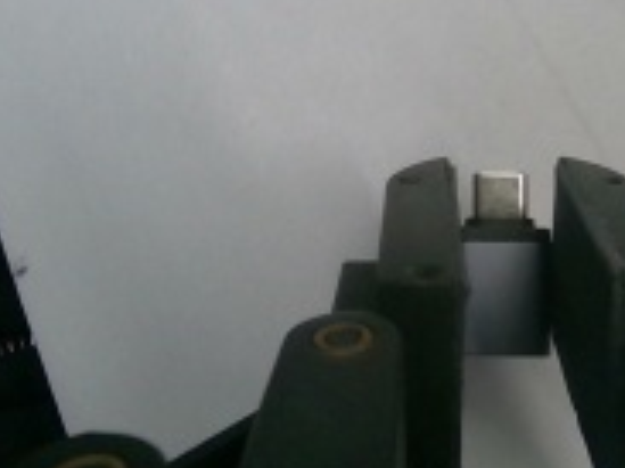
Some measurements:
Q: Are the camera and the small grey adapter at pixel x=500, y=285 separated by more than 20 cm? Return a boolean.
A: False
Q: How far from the camera would you say point x=315, y=288 is? Tell me briefly.
A: It's about 13.9 cm away.
Q: How far is it from point x=175, y=278 over to the small grey adapter at pixel x=500, y=285? Tell me briefly.
A: That's roughly 7.3 cm.
Q: Can you tell if point x=148, y=295 is more than 8 cm away from the camera? Return a boolean.
A: True
Q: Let me check the distance from point x=179, y=35 to point x=315, y=288. Tell me briefly.
A: Just about 5.9 cm.
Q: Depth comparison between point x=524, y=165 and point x=35, y=104: which is farther? Tell me briefly.
A: Farther: point x=35, y=104
